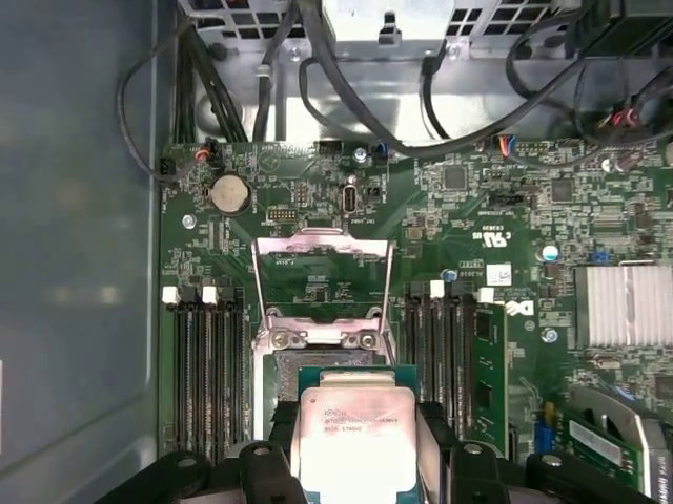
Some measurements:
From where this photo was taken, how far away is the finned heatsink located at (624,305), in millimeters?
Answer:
210
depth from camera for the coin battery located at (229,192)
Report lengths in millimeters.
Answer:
224
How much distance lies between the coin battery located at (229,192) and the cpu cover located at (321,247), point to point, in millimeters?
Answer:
57
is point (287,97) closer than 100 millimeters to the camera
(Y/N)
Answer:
N
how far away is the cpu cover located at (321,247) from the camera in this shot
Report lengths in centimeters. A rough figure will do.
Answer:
23
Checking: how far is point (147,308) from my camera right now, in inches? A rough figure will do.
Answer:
9
